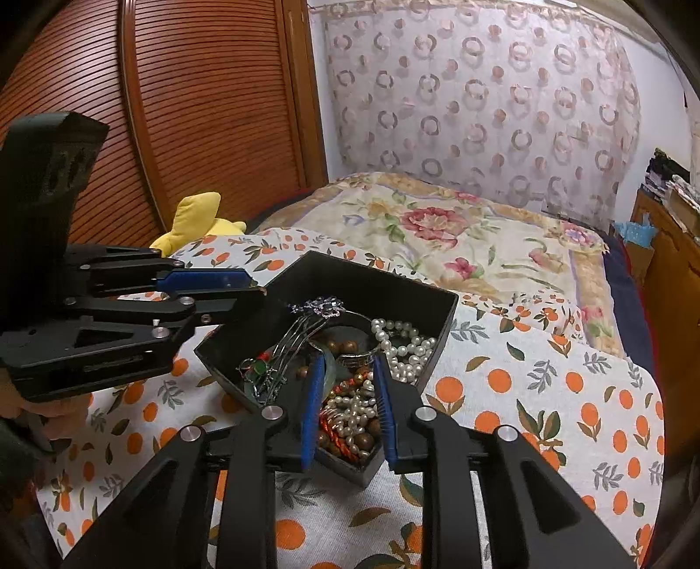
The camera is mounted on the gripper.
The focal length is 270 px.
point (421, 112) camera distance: 60 in
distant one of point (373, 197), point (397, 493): point (373, 197)
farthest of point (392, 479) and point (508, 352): point (508, 352)
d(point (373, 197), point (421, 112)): 41 in
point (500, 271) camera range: 28 in
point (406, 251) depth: 31 in
